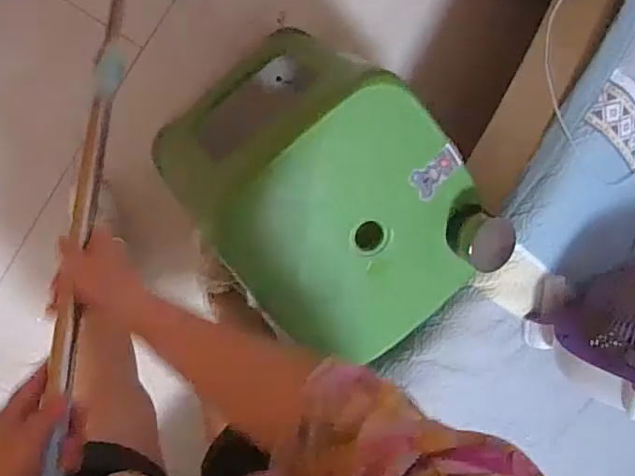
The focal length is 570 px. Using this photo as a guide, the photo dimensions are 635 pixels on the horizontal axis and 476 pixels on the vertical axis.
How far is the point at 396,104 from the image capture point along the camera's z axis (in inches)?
25.44

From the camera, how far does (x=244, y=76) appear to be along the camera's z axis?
92.5cm

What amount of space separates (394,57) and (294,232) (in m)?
0.588

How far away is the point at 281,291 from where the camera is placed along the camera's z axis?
69.7cm

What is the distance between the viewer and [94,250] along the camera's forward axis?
0.466m

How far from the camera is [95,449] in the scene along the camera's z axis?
589 mm

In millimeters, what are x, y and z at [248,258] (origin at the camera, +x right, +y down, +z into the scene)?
(-81, 25, 679)

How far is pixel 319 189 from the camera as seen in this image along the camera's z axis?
655 mm

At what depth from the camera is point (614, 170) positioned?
747mm

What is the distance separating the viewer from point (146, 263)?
1.009m

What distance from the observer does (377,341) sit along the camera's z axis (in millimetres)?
756

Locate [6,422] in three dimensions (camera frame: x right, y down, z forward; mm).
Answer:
(-224, 151, 375)

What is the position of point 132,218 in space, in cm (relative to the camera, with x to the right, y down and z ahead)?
(-33.9, -3.4, 102.1)
